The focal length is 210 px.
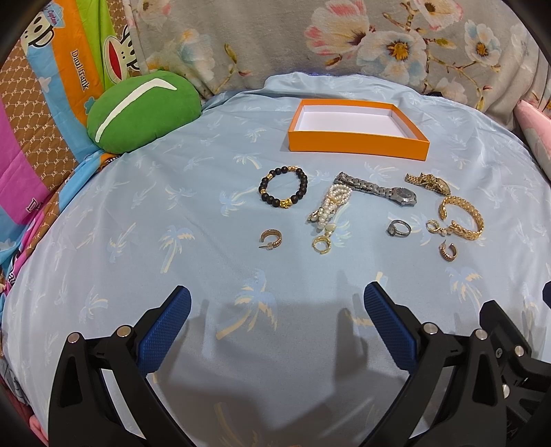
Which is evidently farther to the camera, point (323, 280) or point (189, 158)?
point (189, 158)

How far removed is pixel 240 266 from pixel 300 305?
0.185ft

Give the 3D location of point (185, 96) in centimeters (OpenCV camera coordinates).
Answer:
(-26.3, -37.1, 49.5)

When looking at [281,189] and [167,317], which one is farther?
[281,189]

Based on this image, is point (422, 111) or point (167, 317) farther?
point (422, 111)

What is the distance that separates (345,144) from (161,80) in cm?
57.9

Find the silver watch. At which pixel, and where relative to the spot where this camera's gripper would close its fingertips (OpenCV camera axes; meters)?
(378, 191), offset (0.108, -0.068, 0.070)

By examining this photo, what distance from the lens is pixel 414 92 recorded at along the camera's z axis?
38.3 centimetres

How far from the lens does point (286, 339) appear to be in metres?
0.117

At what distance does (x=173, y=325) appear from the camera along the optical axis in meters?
0.086

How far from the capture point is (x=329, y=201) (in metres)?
0.186

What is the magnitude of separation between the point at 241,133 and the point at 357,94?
0.299m

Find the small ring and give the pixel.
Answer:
(399, 228)

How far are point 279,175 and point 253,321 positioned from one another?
170 millimetres

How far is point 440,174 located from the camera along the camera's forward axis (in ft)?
0.710

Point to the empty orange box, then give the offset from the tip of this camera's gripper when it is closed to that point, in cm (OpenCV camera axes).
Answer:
[358, 146], offset (11.3, -14.0, 13.0)

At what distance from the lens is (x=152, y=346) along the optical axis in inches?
2.51

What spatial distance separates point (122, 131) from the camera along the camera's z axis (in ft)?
1.339

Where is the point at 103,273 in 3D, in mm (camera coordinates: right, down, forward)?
(-185, 54, 167)

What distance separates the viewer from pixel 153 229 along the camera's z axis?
205 mm
